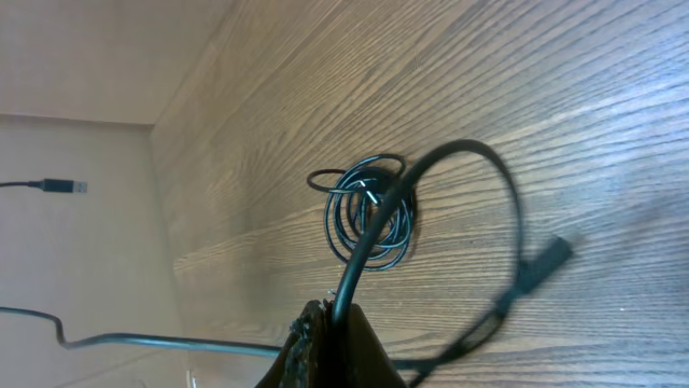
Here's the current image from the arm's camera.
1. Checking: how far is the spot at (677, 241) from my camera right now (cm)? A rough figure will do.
Estimated at 21 cm.
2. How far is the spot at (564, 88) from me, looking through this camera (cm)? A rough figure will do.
Maybe 25 cm.
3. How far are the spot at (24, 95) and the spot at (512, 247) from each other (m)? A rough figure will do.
It comes to 0.93 m.
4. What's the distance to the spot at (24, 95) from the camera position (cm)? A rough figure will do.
I'd say 71 cm.
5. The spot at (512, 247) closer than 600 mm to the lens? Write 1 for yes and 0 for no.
1
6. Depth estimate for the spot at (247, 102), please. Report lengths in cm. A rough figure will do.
Estimated at 58 cm.
